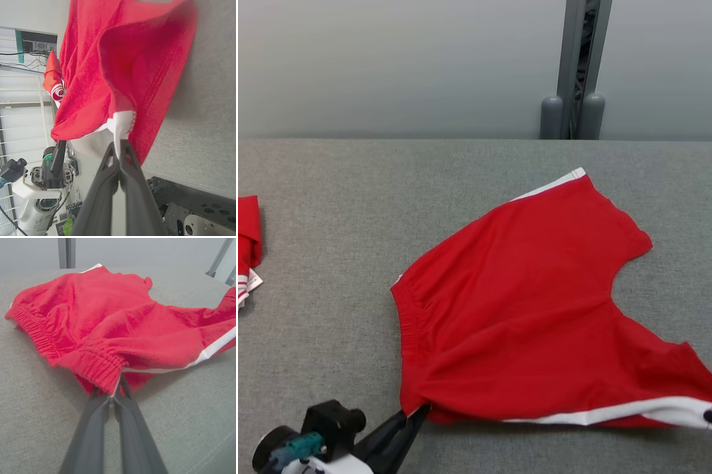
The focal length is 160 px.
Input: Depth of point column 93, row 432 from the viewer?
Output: 6.4 centimetres
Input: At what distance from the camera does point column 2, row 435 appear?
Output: 13.2 centimetres
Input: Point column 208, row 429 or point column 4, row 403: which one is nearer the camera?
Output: Point column 4, row 403
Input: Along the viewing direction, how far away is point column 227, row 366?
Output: 25.3 centimetres
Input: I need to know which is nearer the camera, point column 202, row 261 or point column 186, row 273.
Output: Point column 186, row 273
